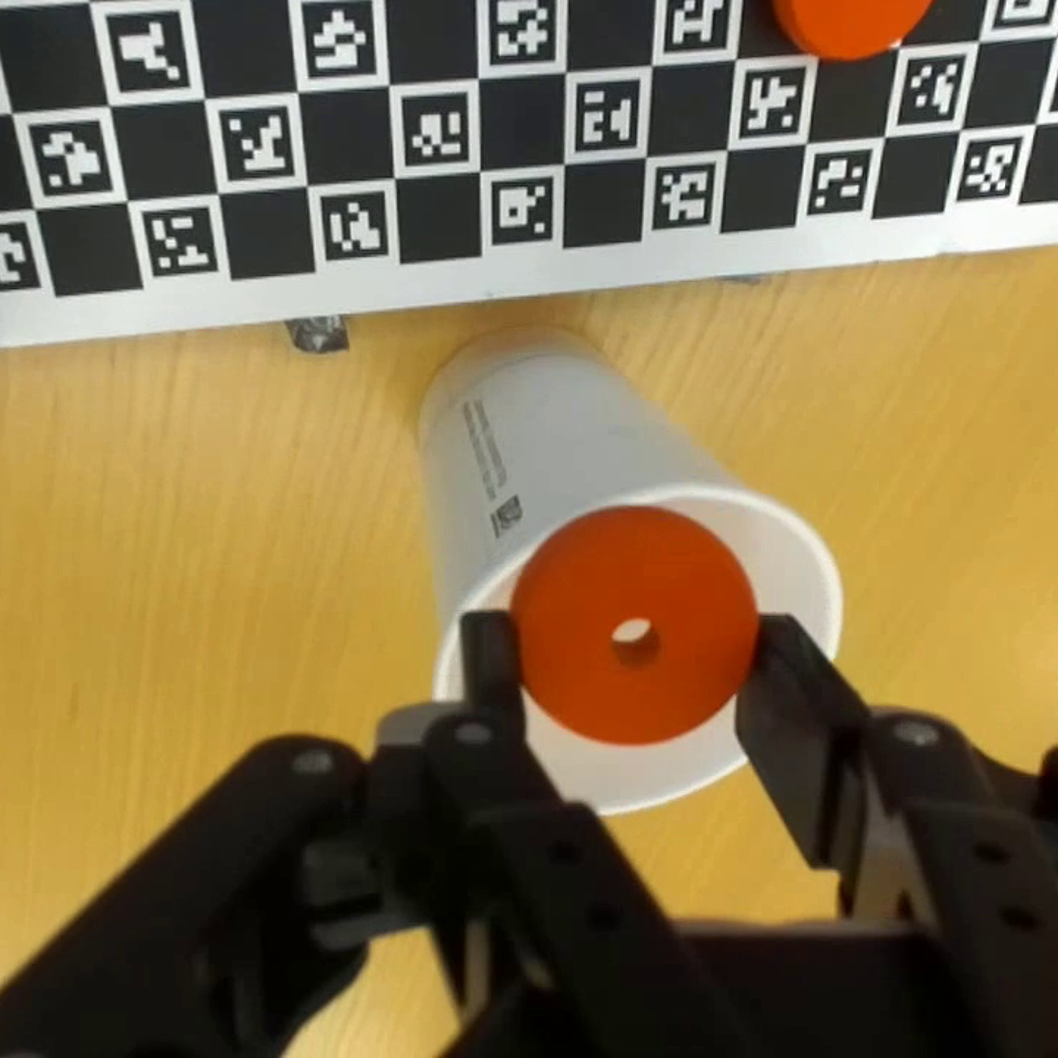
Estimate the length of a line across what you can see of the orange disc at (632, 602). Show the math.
Real span ≈ 3.8 cm
Edges: (616, 507), (656, 743)
Span in the image = √((656 − 616)² + (743 − 507)²) = 239 px
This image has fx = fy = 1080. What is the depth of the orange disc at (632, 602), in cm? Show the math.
Depth = focal length × real span ÷ span in the image = 1080 × 3.8 ÷ 239 = 17.2 cm
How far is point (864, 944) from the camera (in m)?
0.094
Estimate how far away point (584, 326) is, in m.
0.297
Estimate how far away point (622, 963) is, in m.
0.082
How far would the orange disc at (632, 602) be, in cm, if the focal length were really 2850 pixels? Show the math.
Depth = focal length × real span ÷ span in the image = 2850 × 3.8 ÷ 239 = 45.3 cm
